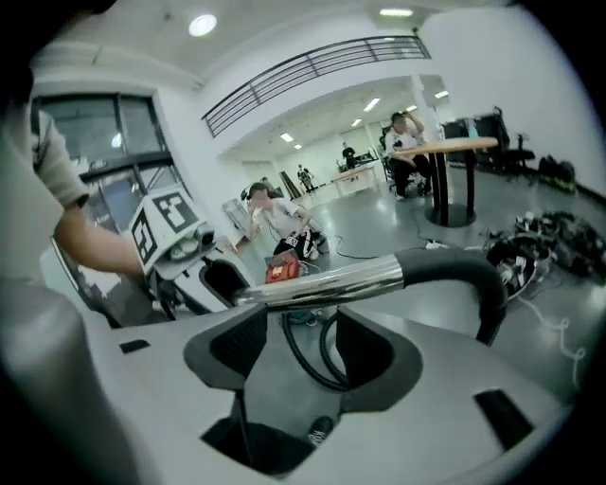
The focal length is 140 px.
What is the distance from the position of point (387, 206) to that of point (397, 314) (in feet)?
5.527

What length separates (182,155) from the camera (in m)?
2.288

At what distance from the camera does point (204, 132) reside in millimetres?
2905

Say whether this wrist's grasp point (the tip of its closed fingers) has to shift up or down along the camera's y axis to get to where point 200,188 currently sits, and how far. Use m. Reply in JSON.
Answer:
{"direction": "up", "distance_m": 1.102}

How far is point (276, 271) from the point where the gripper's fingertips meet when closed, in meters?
0.785

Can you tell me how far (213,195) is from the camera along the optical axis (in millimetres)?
3002

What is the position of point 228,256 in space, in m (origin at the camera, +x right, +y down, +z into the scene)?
(-0.105, 0.029, 0.202)

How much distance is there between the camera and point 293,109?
2.601 meters

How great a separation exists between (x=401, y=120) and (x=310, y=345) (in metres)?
2.591

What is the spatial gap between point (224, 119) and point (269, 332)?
4629 mm

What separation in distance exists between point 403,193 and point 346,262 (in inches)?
61.28

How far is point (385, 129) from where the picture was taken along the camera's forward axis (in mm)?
1869

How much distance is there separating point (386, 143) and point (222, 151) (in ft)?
12.397

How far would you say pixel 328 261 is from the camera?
1443mm

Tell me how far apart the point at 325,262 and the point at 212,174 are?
3.421 meters

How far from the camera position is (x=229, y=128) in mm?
2920

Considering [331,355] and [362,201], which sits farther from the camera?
[362,201]

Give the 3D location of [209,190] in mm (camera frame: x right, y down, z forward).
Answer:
(-2045, -1069, 2908)

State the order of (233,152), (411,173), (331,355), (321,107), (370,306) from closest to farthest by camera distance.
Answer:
1. (331,355)
2. (370,306)
3. (411,173)
4. (321,107)
5. (233,152)

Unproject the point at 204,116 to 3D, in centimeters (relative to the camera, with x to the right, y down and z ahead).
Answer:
(-259.9, -331.1, 279.6)

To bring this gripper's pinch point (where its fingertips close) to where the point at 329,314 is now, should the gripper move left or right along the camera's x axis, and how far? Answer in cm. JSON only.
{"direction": "right", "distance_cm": 22.5}

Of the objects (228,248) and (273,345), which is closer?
(273,345)

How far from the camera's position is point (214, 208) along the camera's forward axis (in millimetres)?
2944

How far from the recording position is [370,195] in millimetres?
2644

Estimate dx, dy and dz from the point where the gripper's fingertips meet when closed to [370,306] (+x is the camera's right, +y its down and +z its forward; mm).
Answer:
(478, 400, 720)

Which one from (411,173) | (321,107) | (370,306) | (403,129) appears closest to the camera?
(370,306)

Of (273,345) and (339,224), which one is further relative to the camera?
(339,224)
